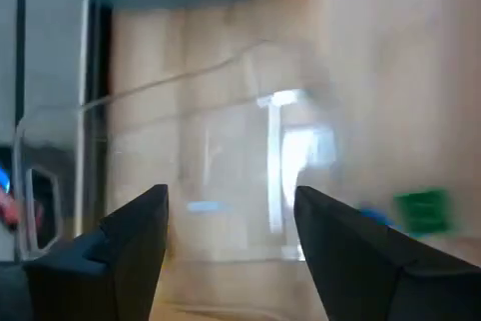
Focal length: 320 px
The distance from the fingertips to the green block seen at (424,206) is 7.0 inches.
